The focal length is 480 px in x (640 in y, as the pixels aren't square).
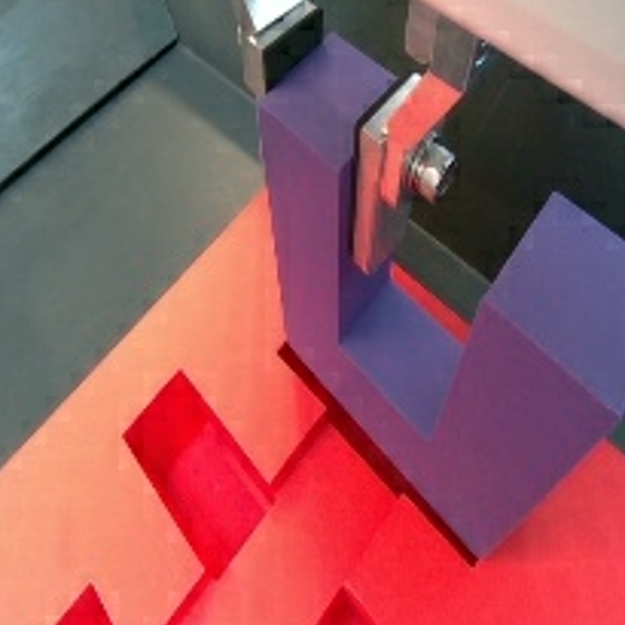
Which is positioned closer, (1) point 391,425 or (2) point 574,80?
(2) point 574,80

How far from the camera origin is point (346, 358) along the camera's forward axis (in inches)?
7.05

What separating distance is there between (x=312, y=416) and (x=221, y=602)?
0.213 feet

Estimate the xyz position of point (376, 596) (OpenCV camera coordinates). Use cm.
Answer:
(2.3, 7.6, 17.1)

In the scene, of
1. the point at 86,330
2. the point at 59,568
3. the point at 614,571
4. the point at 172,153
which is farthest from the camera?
the point at 172,153

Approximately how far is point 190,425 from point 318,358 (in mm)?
85

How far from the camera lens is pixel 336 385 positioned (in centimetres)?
19.8

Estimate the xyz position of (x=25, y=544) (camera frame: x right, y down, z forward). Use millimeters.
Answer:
(-118, 71, 193)

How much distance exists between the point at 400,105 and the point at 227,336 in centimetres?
13.4

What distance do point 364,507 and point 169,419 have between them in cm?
9.9

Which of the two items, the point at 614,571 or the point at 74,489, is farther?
the point at 74,489

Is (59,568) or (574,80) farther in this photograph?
(59,568)

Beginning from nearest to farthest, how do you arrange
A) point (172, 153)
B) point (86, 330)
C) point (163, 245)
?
point (86, 330), point (163, 245), point (172, 153)

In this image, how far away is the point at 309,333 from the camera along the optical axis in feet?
0.631

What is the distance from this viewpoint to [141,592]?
0.181 meters

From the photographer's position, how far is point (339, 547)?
0.616ft

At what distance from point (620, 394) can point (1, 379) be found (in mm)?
325

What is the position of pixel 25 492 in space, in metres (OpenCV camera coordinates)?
(-0.124, 0.058, 0.203)

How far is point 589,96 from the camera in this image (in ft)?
0.218

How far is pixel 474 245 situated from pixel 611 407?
0.201 meters

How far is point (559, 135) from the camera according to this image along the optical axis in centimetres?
22.7

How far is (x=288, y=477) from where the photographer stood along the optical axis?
20.1 cm

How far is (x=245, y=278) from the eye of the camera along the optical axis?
23.9 cm
